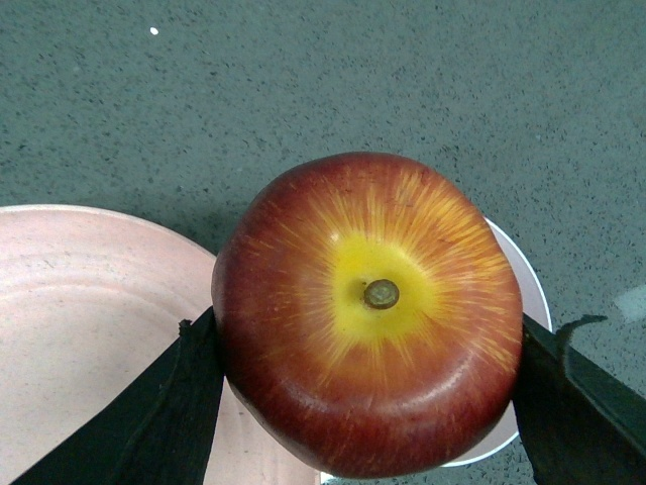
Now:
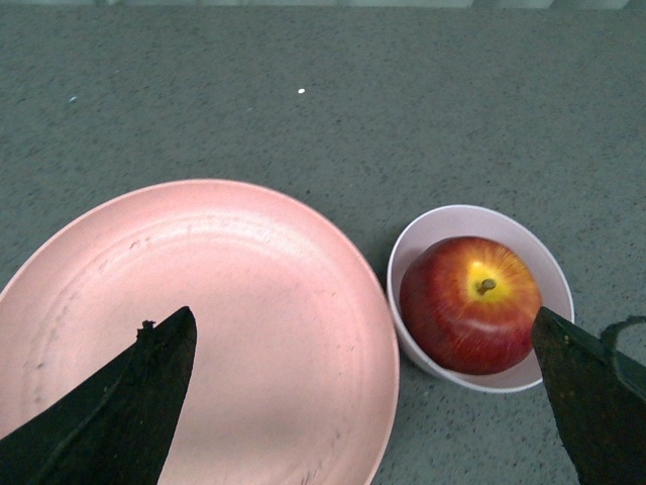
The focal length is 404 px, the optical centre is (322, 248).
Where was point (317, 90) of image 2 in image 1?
[178, 27]
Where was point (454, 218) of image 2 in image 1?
hidden
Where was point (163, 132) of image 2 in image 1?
out of view
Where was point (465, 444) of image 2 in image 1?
out of view
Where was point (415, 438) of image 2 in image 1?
out of view
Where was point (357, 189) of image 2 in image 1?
[249, 174]
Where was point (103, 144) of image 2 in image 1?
out of view
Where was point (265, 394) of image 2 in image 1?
out of view
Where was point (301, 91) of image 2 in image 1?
[154, 31]
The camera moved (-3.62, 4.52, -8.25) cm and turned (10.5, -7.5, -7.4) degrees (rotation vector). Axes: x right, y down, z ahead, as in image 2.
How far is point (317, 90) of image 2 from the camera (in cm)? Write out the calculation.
Same point in image 1: (178, 27)
Lens distortion: small
Corrected for the turn = (178, 27) rotated by (-10.5, 7.5, 7.4) degrees = (266, 109)
Disparity in x = 266 − 317 = -51 px
Pixels from centre = 266 − 322 = -56 px
Depth = (focal length × move right − pixels from centre × move ahead) / disparity = (404 × (-3.62) − (-56) × (-8.25)) / (-51) = (-1462.48 − 462) / (-51) = -1924.48 / (-51) = 37.7 cm
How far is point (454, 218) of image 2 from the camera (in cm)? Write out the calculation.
Same point in image 1: hidden, so can't triangulate
Estimated depth ≈ 27.3 cm
